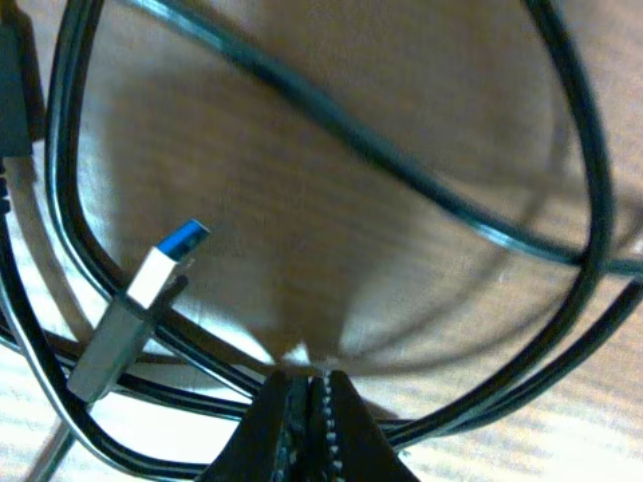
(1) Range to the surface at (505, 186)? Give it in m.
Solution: About 0.098 m from the camera.
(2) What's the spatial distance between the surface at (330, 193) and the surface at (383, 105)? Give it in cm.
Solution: Close to 2.1 cm.
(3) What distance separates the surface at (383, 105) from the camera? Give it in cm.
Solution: That's 8.6 cm.
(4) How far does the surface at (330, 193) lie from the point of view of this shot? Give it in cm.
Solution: I'd say 9.1 cm.
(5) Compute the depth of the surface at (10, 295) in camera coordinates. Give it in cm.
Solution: Looks like 7.5 cm.
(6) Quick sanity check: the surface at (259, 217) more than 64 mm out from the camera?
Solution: Yes.
